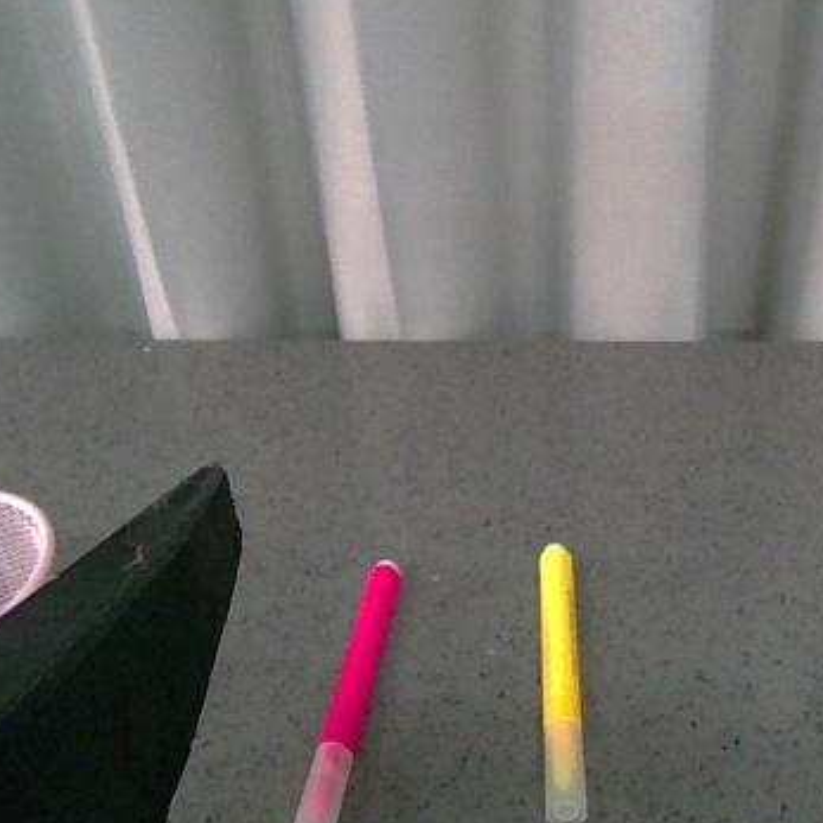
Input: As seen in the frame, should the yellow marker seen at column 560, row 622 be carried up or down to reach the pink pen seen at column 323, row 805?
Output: down
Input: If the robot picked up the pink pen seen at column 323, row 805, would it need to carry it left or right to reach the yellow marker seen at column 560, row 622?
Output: right
